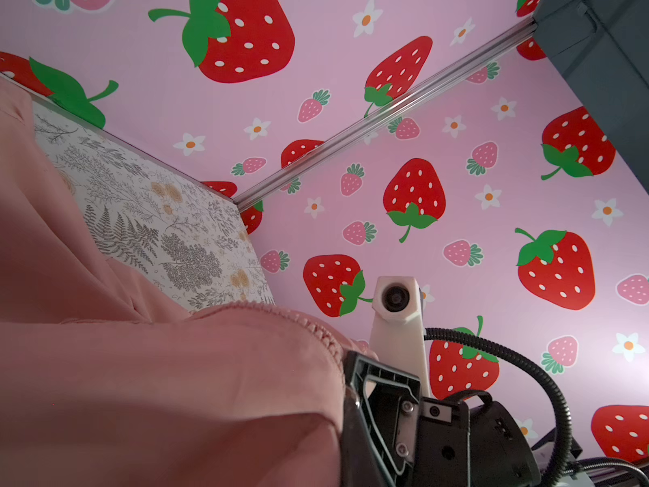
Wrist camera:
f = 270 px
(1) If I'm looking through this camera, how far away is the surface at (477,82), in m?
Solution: 0.74 m
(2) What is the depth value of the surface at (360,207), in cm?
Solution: 77 cm
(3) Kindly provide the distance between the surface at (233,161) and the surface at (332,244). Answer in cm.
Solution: 33 cm
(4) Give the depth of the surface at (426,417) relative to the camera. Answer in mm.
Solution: 144 mm
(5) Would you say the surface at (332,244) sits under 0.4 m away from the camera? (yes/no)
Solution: no
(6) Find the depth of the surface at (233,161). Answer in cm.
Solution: 70 cm
